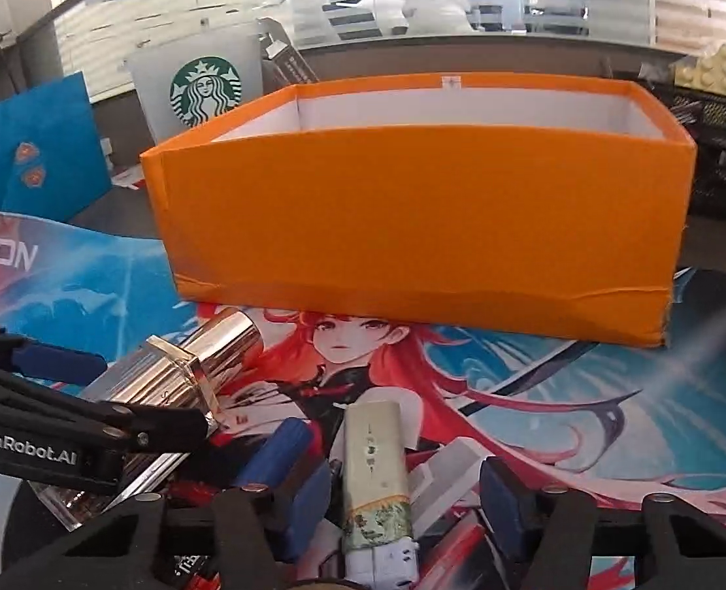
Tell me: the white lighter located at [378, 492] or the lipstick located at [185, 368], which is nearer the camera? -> the white lighter
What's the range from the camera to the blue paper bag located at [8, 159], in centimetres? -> 47cm
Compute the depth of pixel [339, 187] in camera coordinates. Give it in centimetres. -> 22cm
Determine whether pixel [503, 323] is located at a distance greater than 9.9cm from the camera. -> yes
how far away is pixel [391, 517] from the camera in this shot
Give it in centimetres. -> 15cm
